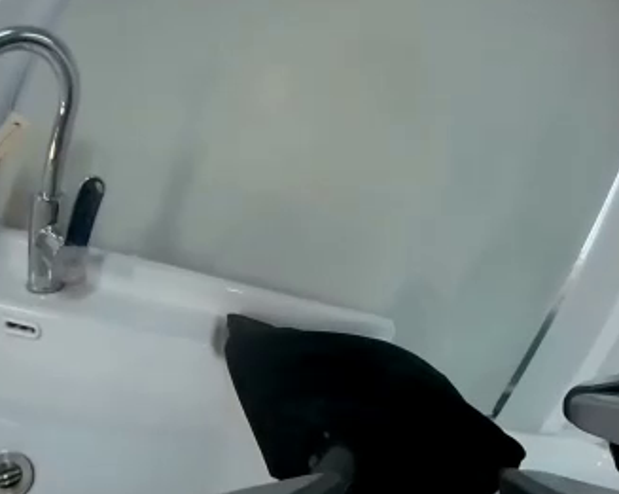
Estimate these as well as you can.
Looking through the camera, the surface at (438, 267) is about 63.2 cm away.
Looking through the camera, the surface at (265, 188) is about 55.0 cm away.
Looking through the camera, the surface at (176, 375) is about 31.9 cm away.
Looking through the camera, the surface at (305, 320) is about 43.3 cm away.
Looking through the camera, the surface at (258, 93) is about 52.0 cm away.
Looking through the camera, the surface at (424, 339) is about 66.4 cm away.
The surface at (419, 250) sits 61.8 cm from the camera.
